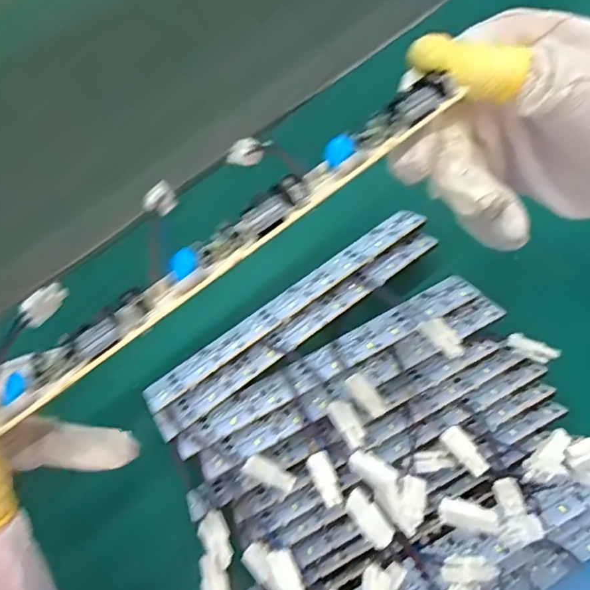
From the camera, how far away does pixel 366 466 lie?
0.818 ft

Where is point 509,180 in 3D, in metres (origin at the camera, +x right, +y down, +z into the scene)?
(0.093, -0.049, 0.235)

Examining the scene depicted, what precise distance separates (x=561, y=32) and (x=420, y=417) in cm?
19.0

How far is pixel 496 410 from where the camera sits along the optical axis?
304 millimetres

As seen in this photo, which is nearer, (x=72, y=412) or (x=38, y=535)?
(x=38, y=535)

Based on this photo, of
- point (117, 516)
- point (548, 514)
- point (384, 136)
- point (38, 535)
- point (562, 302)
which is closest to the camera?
point (384, 136)

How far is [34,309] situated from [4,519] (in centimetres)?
9.3

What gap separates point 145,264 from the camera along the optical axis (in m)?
0.407

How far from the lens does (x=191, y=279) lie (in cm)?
16.6

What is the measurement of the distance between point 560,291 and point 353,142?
0.274 metres

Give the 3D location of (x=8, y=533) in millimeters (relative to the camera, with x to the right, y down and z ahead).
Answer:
(-87, 72, 156)

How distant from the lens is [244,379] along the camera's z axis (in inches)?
11.65

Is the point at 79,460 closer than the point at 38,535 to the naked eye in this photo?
Yes

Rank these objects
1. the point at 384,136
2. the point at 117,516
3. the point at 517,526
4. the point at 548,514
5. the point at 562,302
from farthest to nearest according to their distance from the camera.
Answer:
1. the point at 562,302
2. the point at 117,516
3. the point at 548,514
4. the point at 517,526
5. the point at 384,136

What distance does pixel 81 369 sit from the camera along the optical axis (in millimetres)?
159

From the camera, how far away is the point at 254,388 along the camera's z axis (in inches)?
11.98

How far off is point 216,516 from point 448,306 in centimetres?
17.3

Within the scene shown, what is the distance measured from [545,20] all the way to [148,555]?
14.36 inches

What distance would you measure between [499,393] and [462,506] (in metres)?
0.085

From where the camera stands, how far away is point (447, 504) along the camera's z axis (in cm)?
24.3

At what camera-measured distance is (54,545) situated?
1.025 ft

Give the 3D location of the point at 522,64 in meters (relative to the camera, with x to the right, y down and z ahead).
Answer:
(0.080, -0.081, 0.193)
